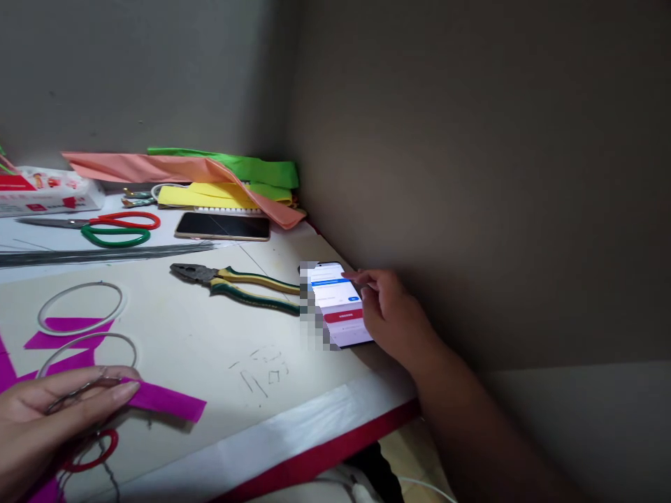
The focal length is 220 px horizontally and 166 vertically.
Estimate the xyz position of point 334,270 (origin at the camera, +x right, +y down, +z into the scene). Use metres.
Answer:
(-0.004, 0.041, 0.359)

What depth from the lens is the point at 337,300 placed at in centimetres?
31.8

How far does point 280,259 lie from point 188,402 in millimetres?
248

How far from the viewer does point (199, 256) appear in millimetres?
314

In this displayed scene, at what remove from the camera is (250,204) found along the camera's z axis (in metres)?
0.445

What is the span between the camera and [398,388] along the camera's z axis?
0.860 feet

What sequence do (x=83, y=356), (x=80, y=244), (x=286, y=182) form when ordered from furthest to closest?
(x=286, y=182) → (x=80, y=244) → (x=83, y=356)

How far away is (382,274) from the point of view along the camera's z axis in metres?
0.260

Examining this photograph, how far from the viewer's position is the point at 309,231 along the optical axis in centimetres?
44.2

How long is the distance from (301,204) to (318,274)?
0.240 metres

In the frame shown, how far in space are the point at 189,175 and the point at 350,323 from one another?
0.496 meters

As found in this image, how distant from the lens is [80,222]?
29.0 cm

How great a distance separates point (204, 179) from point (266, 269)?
327 millimetres

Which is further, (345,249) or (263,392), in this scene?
(345,249)

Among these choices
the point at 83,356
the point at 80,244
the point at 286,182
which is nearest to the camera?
the point at 83,356

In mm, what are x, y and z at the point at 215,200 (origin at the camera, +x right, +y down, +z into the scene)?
(-250, -144, 413)

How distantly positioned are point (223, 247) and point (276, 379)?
258 mm

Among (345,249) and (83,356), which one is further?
(345,249)

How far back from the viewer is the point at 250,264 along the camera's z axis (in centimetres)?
32.7

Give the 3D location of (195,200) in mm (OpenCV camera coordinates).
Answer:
(-285, -141, 396)

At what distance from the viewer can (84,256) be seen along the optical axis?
257 millimetres

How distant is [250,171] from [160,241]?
293 millimetres

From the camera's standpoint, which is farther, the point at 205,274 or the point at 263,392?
the point at 205,274
